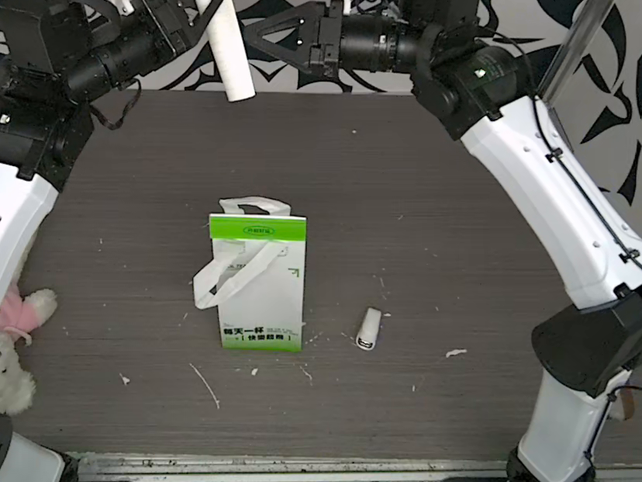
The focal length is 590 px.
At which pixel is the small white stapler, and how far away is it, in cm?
(367, 335), 87.8 cm
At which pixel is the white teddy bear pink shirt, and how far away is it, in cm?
(5, 379), 79.9 cm
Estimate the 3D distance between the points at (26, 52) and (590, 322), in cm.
49.9
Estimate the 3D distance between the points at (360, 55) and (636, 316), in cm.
31.9
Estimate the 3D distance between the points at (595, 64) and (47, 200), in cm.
107.3
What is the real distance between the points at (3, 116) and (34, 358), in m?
0.55
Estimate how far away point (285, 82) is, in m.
1.26
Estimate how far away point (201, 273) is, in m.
0.70
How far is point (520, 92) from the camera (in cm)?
52.4
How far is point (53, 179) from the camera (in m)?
0.48
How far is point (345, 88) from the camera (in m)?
1.27
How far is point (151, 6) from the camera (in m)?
0.53
